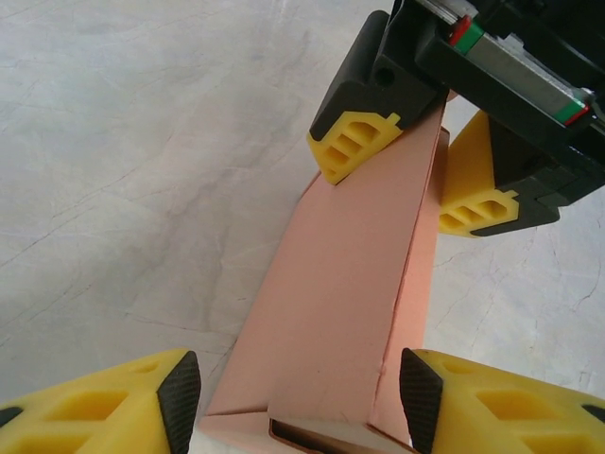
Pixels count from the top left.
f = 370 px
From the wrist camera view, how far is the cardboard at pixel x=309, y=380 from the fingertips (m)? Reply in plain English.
The Euclidean distance from the gripper fingertips to the cardboard at pixel x=309, y=380 is 0.005 m.
